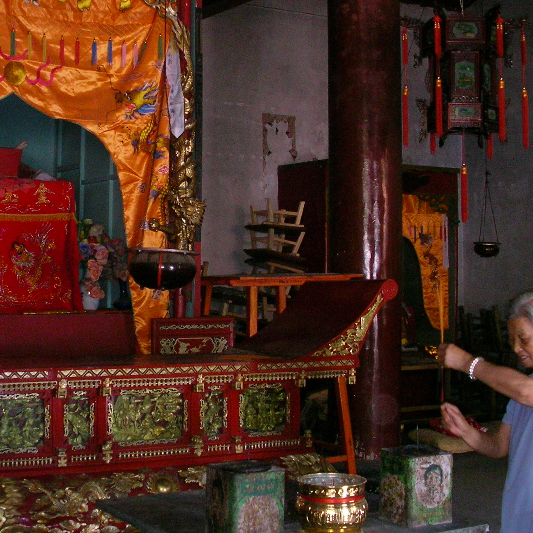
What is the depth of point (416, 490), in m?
3.22
